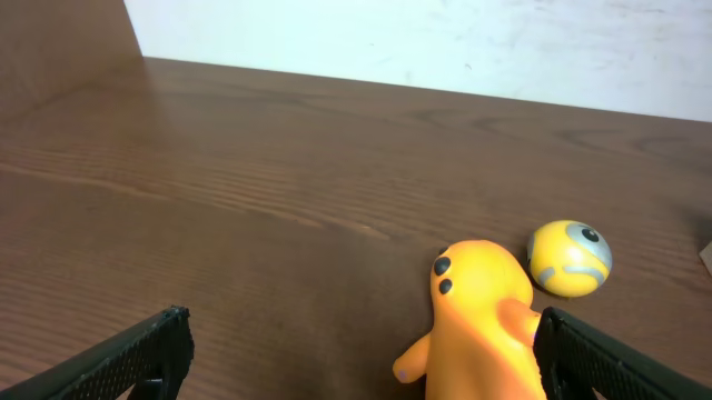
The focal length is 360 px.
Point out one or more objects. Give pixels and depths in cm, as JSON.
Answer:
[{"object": "plain white wall", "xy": [445, 43], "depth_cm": 54.2}, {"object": "small yellow ball", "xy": [571, 259], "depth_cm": 25.3}]

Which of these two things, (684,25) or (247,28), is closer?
(684,25)

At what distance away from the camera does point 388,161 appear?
1.392 ft

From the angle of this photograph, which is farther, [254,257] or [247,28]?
[247,28]

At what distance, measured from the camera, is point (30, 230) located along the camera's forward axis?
0.32 m

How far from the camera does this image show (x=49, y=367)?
23.1 centimetres

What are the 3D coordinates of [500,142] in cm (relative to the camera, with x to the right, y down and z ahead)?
(18.3, -7.5, 46.6)

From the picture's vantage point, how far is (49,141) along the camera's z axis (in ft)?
1.44

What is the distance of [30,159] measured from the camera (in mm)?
408

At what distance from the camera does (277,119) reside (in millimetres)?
497

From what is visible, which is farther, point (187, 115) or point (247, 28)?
point (247, 28)

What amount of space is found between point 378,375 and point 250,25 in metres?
0.57

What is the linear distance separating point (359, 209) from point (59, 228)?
276 mm

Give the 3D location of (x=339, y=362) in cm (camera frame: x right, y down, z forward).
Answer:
(-1.3, 10.8, 23.9)

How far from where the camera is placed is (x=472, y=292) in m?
0.21

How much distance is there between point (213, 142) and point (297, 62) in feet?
0.81

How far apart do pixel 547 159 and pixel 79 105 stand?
0.64 metres

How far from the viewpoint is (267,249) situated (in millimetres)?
314
